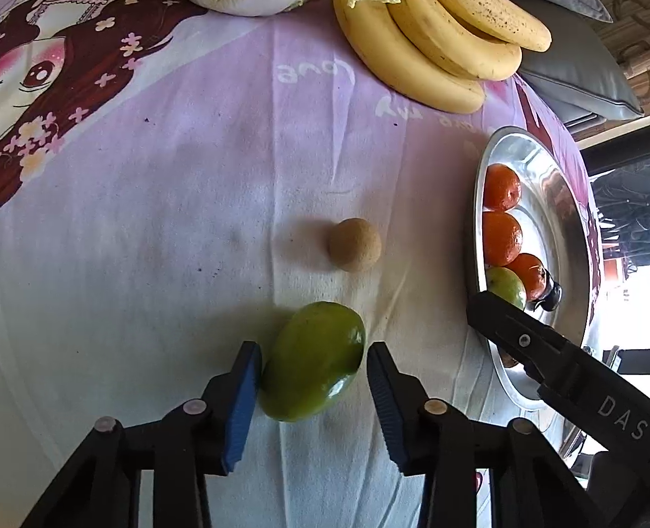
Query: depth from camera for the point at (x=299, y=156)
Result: around 5.8 inches
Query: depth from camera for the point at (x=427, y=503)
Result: around 1.8 inches
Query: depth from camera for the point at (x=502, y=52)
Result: around 6.8 inches
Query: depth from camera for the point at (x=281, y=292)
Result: around 5.4 inches
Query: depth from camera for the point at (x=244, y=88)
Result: around 5.5 inches
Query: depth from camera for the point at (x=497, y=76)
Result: around 7.1 inches
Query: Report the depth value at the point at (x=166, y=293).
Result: around 4.5 inches
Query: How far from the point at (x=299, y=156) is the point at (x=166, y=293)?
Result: around 3.6 inches
